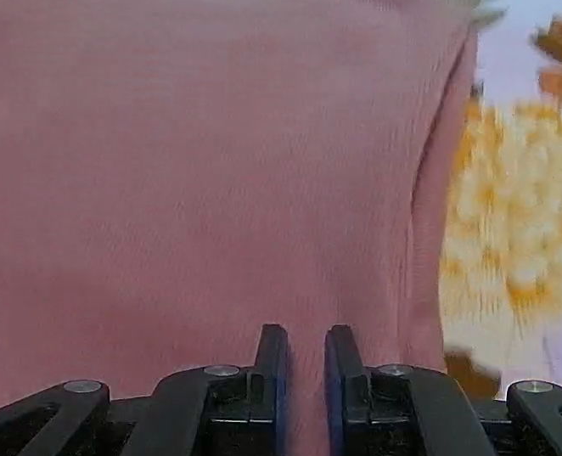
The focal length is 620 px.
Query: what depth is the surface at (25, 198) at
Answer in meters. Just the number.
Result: 0.197
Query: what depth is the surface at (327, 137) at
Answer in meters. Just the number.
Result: 0.207
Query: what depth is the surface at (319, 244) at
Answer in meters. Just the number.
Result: 0.174
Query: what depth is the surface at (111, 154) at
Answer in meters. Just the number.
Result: 0.207
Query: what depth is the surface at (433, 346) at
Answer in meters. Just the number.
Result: 0.164
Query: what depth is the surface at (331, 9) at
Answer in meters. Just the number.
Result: 0.263
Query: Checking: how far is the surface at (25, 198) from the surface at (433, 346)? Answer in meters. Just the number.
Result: 0.135
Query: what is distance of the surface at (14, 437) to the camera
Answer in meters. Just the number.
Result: 0.077
